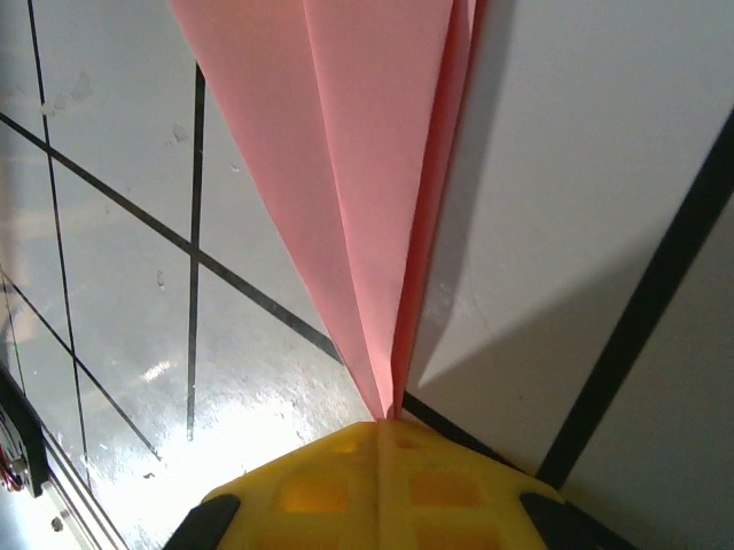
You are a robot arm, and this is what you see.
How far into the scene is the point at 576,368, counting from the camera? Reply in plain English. 6.5 centimetres or so.
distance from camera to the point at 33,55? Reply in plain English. It's about 16.0 centimetres away.
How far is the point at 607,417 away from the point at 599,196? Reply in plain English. The distance is about 3.1 centimetres.
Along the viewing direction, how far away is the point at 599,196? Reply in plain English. 5.8 centimetres or so.
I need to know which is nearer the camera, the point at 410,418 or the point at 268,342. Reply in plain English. That's the point at 410,418.
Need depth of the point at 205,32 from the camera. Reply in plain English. It's 9.7 centimetres away.
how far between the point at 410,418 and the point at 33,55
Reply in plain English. They're about 18.0 centimetres apart.
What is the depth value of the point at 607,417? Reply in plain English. The depth is 6.4 centimetres.
